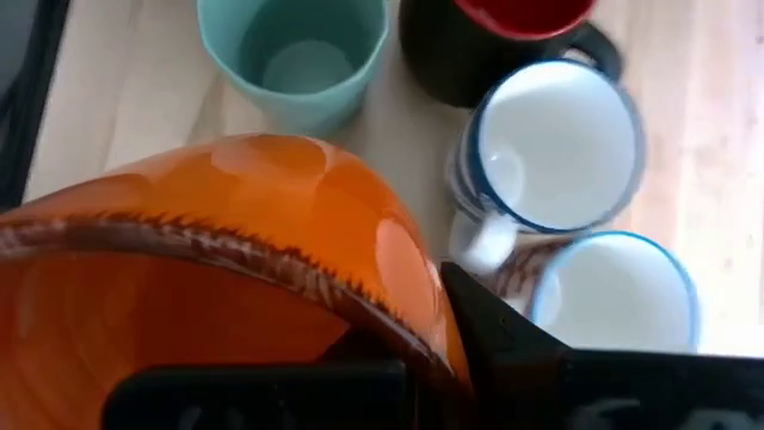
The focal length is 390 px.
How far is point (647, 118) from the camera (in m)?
0.359
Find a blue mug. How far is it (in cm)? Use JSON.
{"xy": [293, 48], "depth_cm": 27.7}
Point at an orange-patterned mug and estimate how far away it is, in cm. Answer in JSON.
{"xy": [232, 251], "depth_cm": 5.6}
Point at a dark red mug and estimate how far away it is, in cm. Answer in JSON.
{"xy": [470, 40], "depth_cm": 19.1}
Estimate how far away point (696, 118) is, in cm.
36.5
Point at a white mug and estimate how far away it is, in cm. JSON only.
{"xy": [544, 167], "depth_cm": 18.8}
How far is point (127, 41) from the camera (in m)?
0.307
